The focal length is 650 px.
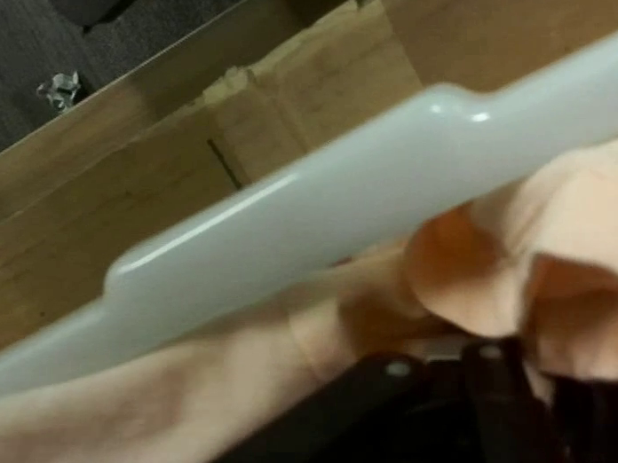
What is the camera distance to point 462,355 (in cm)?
12.4

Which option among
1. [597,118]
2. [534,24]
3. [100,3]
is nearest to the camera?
[597,118]

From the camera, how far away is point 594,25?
173 mm

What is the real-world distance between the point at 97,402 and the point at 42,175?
1.628ft

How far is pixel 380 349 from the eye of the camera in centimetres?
13.7

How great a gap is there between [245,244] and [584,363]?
65 millimetres

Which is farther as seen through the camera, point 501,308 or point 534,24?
point 534,24

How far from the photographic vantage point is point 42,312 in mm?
279

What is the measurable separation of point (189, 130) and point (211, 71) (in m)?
0.291

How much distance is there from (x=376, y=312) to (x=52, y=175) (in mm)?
513

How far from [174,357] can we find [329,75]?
105mm

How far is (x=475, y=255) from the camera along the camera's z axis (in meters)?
0.121

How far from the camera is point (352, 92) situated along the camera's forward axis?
203mm

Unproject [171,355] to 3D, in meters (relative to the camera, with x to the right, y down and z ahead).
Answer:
(-0.028, 0.025, 0.138)

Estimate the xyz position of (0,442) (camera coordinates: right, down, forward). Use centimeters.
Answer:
(-6.2, 4.3, 14.2)

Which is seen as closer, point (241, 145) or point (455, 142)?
point (455, 142)

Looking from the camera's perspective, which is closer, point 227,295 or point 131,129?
point 227,295

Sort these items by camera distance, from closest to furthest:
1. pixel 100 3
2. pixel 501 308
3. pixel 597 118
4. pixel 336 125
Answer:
1. pixel 597 118
2. pixel 501 308
3. pixel 336 125
4. pixel 100 3

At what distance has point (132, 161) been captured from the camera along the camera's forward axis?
24.0 cm

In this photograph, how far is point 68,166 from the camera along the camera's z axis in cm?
58.2

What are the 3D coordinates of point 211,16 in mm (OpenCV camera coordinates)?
(-182, -413, 1290)

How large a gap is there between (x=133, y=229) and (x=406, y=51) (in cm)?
12.0

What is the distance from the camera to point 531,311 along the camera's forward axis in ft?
0.384
